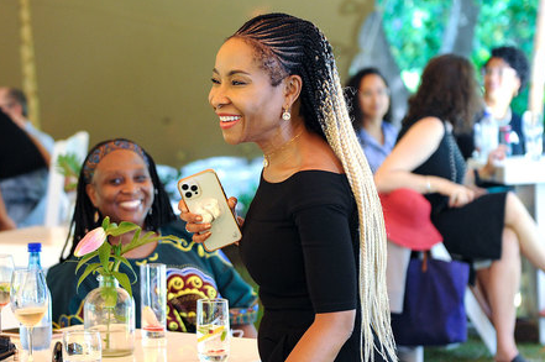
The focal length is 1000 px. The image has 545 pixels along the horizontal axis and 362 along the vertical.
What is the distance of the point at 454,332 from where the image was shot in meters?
5.03

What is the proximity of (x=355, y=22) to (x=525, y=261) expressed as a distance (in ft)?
10.4

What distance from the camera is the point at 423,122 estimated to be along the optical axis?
5225 millimetres

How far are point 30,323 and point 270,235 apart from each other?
638 mm

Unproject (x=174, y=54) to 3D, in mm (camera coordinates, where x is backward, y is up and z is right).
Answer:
(-9193, 1151, -893)

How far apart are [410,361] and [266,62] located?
3480 millimetres

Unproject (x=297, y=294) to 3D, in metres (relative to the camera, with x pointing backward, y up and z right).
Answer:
(-2.11, -0.24, 0.05)

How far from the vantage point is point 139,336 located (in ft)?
9.01

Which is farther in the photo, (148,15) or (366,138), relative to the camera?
(148,15)

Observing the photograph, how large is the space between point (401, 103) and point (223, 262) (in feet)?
33.8

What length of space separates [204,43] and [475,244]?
4388 millimetres

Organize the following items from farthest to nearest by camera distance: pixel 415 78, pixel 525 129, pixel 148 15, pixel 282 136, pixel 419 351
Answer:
pixel 415 78 > pixel 148 15 > pixel 525 129 > pixel 419 351 > pixel 282 136

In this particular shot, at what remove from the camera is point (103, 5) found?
9.30 metres

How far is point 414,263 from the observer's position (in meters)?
5.09

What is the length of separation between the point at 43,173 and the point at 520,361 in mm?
3015

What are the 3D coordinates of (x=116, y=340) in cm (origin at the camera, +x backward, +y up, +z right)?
(-240, -39, -38)

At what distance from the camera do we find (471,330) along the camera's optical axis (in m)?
6.23

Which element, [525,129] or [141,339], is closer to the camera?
[141,339]

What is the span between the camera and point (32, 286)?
7.55ft

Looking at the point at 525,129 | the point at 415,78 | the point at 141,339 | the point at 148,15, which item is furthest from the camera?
the point at 415,78

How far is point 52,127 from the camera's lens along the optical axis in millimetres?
10084

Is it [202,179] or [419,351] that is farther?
[419,351]

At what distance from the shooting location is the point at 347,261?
2006mm
